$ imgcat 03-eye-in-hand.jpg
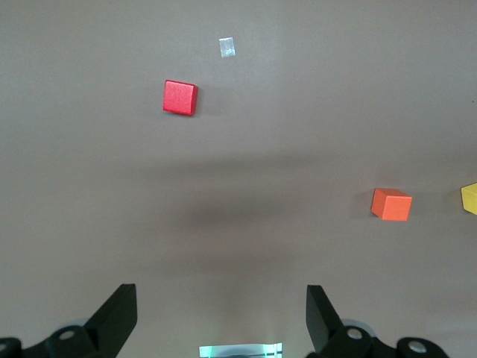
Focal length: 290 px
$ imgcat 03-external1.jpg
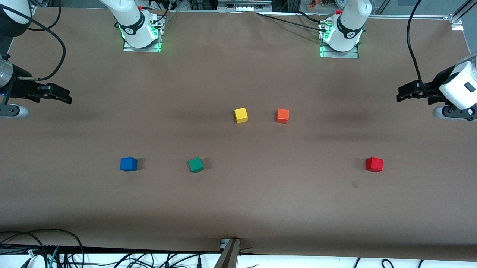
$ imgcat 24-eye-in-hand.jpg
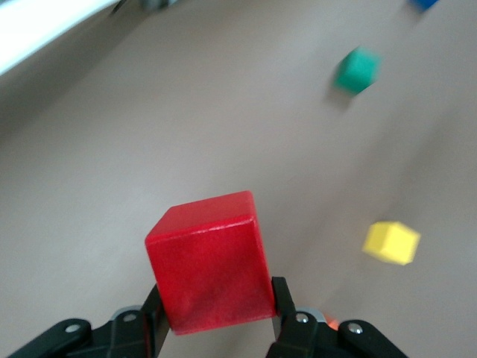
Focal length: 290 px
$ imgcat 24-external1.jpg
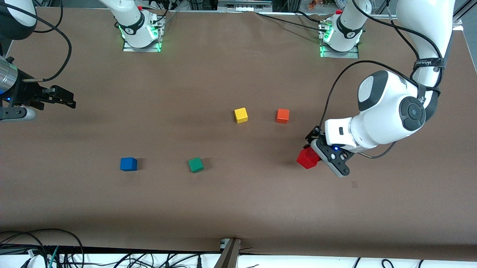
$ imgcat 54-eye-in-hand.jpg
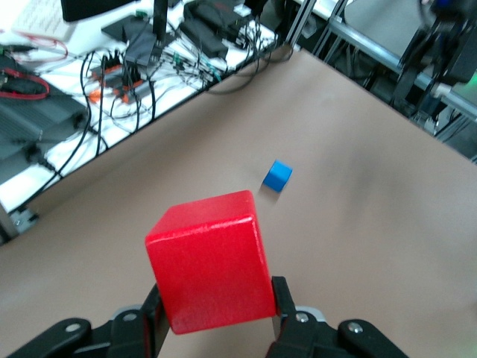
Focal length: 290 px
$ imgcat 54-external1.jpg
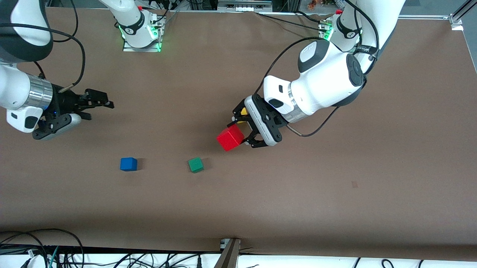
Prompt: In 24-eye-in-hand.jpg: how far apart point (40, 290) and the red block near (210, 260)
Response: about 13.9 in

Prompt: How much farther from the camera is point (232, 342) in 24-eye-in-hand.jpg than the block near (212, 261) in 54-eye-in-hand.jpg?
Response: 11.4 in

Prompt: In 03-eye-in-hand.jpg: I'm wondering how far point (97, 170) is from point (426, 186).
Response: about 25.6 in

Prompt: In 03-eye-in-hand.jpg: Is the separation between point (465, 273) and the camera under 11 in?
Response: no

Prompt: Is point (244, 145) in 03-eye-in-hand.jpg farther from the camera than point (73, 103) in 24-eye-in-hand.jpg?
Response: yes

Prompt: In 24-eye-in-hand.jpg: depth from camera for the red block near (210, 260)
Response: about 4.8 in

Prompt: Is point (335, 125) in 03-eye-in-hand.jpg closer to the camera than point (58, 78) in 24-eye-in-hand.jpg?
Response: no

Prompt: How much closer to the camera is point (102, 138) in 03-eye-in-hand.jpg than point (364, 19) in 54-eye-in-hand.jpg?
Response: 38.0 in

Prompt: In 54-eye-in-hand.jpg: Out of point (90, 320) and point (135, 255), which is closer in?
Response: point (90, 320)

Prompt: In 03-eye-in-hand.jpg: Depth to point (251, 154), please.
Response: about 21.7 in

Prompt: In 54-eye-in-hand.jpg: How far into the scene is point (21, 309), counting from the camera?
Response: about 17.0 in

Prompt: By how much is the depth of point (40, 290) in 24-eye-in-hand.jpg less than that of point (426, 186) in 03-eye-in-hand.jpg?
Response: 8.7 in

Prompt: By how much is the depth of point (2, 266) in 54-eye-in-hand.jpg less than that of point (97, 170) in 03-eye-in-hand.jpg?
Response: 3.7 in

